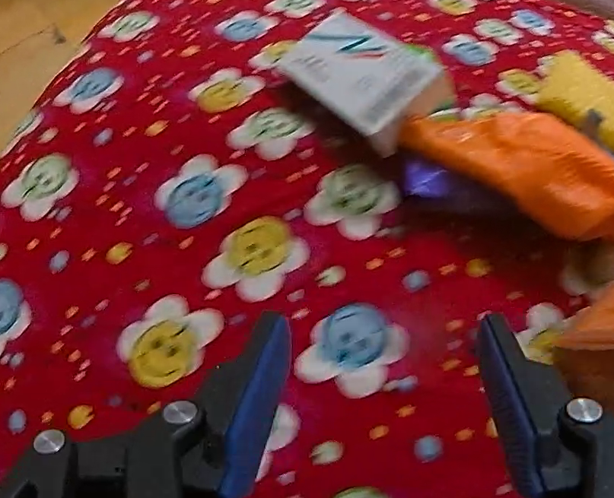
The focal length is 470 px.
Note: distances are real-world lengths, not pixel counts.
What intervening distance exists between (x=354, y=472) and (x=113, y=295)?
0.119 metres

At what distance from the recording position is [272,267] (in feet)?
0.651

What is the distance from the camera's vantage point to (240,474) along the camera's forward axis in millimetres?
78

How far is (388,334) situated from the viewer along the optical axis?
0.598 feet

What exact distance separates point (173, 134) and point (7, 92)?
3.938 feet

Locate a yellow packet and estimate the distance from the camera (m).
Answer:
(593, 96), 0.258 m

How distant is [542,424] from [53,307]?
0.187 meters

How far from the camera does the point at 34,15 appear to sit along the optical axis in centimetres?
127.6

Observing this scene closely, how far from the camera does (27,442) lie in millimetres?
149

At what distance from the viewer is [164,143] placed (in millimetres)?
231

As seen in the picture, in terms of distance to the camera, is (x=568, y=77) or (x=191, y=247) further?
(x=568, y=77)

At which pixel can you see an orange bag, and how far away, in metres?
(532,164), 0.183 metres

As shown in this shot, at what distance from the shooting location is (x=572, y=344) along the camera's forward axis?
5.90 inches

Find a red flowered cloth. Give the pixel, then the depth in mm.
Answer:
[152,248], 201 mm

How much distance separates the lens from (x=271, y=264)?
0.200 m

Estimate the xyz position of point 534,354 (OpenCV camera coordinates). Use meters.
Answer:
(0.093, 0.046, 0.176)

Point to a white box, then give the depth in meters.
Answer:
(361,73), 0.221 meters

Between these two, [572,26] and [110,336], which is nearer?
[110,336]

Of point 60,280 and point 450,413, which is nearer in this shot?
point 450,413

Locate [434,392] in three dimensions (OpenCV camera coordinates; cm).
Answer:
(4.7, 5.6, 16.9)
